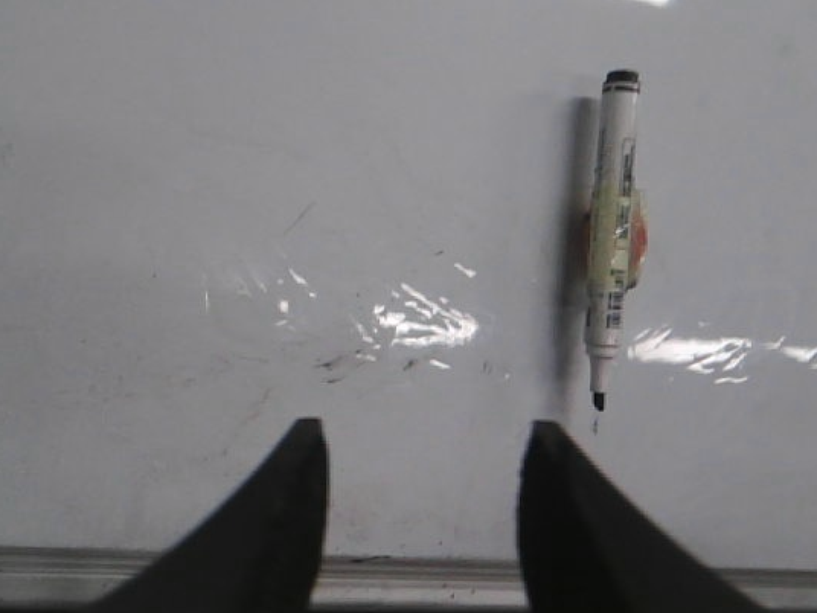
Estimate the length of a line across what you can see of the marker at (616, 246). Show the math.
Real span ≈ 12.0 cm
Opposite edges: (608, 371), (628, 70)
Apparent span = √((628 − 608)² + (371 − 70)²) = 302 px
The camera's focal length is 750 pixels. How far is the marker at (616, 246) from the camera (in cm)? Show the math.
Depth = focal length × real span / apparent span = 750 × 12.0 / 302 = 29.8 cm
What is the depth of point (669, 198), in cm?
32.8
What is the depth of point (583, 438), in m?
0.32
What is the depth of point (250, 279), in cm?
27.4
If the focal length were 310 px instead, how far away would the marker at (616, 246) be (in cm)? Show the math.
Depth = focal length × real span / apparent span = 310 × 12.0 / 302 = 12.3 cm
